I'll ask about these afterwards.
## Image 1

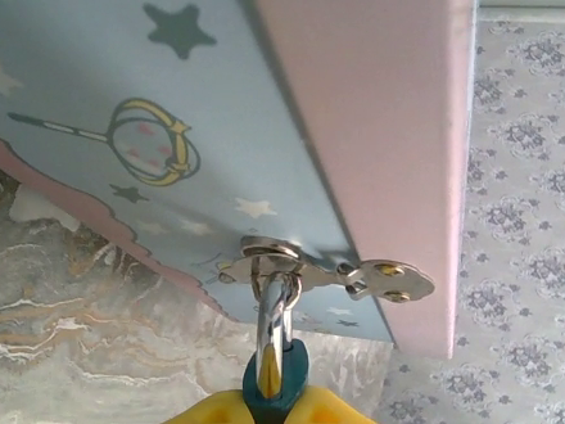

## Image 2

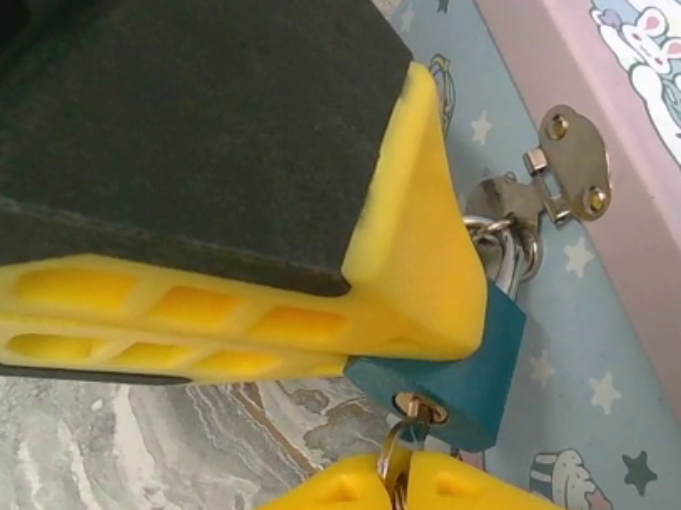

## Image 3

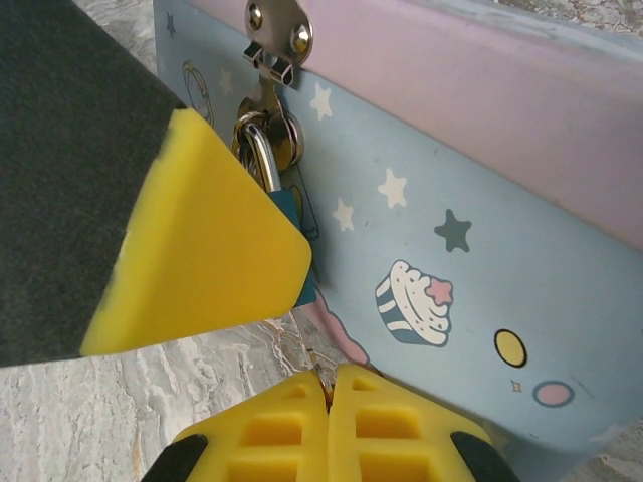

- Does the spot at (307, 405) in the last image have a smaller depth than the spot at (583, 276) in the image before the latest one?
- Yep
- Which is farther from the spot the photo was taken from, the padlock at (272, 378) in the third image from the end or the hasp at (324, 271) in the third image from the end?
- The hasp
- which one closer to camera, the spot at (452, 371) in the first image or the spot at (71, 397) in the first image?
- The spot at (71, 397) in the first image
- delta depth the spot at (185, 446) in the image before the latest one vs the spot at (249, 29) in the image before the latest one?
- Approx. 4.1 inches
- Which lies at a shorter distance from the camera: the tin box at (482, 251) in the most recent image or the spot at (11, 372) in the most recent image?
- The tin box at (482, 251) in the most recent image
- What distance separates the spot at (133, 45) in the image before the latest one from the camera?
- Approx. 2.5 inches
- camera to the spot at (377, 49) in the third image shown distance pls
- Approx. 2.5 inches
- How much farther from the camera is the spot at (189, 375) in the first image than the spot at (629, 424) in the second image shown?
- 4.4 inches
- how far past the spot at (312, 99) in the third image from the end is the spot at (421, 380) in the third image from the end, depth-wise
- Approx. 22.3 inches
